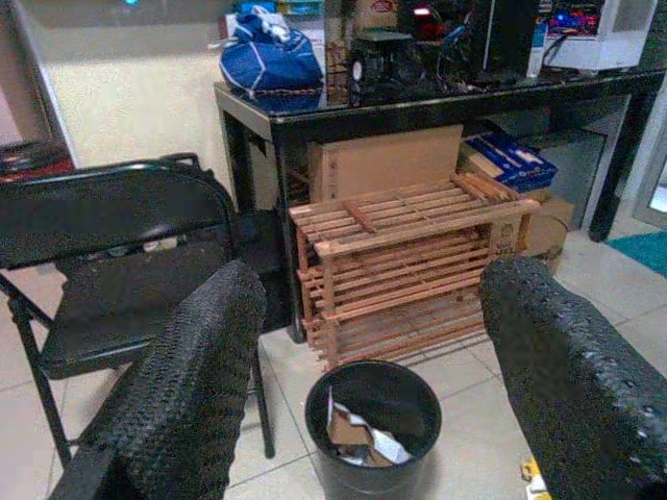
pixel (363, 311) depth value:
93.5 centimeters
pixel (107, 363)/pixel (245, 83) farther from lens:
pixel (245, 83)
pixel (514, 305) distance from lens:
8.5 centimeters
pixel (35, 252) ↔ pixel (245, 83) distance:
71.5 centimeters
